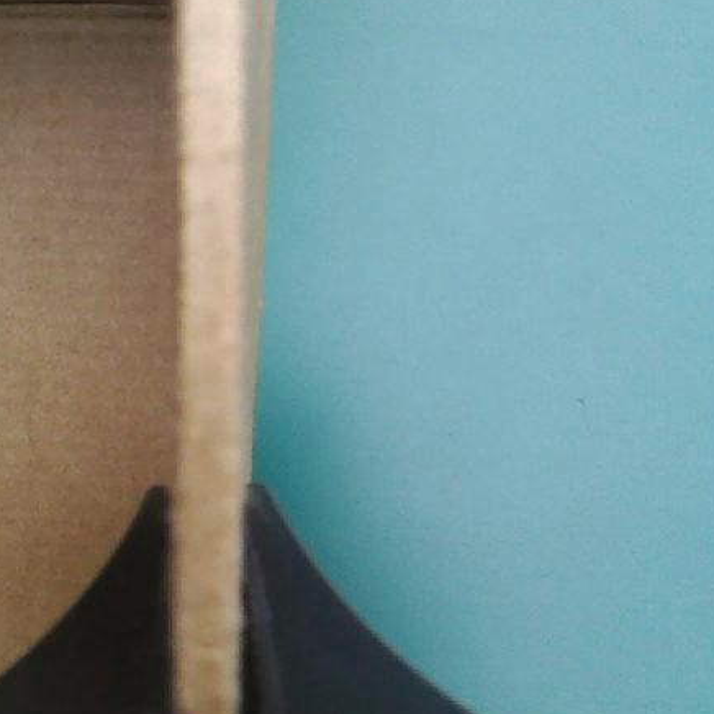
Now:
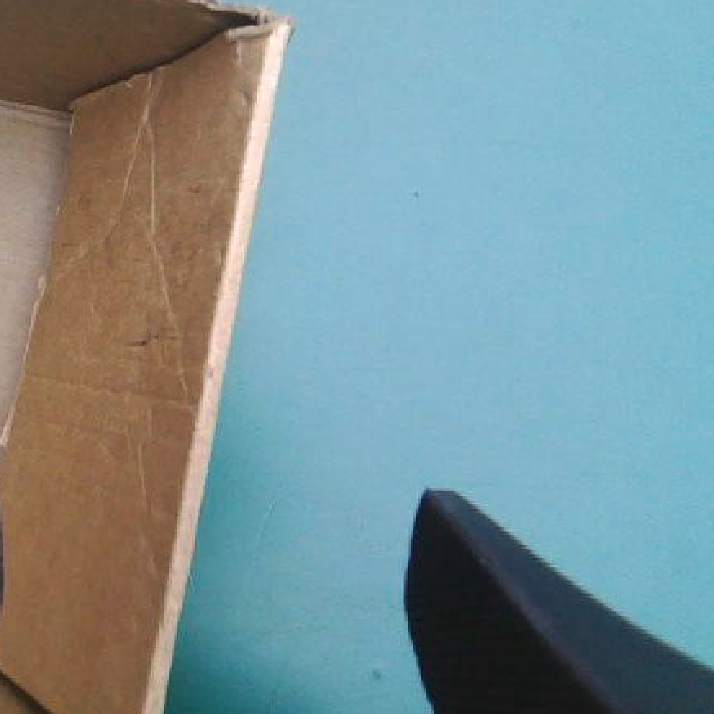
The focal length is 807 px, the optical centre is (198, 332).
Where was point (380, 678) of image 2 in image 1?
out of view
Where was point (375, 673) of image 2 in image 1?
out of view
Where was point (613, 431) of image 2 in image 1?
out of view
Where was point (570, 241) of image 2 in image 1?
out of view
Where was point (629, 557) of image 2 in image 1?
out of view
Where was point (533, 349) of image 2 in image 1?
out of view
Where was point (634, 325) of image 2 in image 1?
out of view
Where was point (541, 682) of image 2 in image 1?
on the gripper
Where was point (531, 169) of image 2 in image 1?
out of view
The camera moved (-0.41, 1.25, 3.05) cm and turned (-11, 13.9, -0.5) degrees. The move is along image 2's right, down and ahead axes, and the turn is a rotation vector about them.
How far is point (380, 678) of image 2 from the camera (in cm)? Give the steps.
Match in image 1: out of view, so can't triangulate
Estimated depth ~ 28.7 cm
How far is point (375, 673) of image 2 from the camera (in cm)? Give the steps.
Match in image 1: out of view, so can't triangulate
Estimated depth ~ 28.7 cm
